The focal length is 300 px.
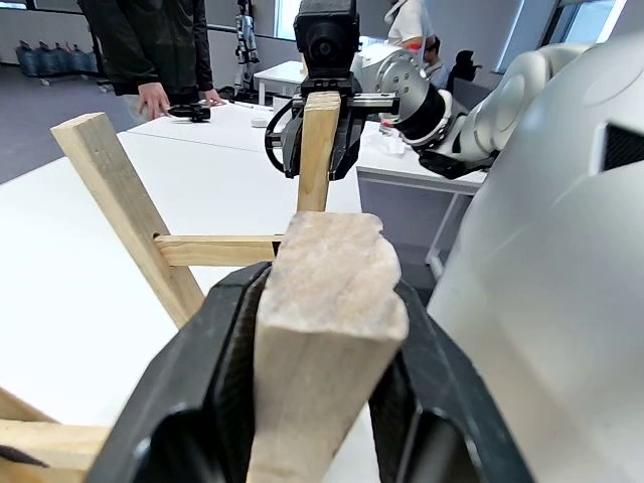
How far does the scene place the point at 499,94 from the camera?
0.333 metres

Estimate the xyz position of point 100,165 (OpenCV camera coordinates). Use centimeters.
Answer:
(-10.4, -4.3, 14.3)

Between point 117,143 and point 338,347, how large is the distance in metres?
0.162

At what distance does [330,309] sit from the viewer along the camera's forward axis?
6.0cm

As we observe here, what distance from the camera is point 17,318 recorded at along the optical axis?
1.031ft

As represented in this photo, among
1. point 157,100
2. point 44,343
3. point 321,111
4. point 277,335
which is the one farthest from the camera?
point 157,100

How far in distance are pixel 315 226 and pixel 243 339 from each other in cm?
3.5

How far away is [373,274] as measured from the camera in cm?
6.8

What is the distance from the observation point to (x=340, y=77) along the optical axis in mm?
261

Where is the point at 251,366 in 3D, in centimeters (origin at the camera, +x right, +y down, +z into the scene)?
(-1.5, 2.4, 6.6)

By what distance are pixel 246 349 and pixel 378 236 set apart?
0.139 feet

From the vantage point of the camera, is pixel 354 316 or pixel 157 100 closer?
pixel 354 316

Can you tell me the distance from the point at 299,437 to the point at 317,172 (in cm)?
18.7

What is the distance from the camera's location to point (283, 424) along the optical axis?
0.073 metres

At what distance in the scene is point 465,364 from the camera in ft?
0.199

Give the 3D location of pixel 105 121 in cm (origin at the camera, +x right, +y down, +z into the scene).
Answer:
(-10.5, -6.6, 14.7)

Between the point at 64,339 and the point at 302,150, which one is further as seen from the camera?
the point at 64,339

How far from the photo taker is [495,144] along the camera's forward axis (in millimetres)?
352

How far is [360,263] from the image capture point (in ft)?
0.231

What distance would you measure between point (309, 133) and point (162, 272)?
0.135m

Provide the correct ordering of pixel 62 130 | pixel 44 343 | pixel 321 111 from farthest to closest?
pixel 44 343 > pixel 321 111 > pixel 62 130

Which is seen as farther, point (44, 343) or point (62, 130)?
point (44, 343)
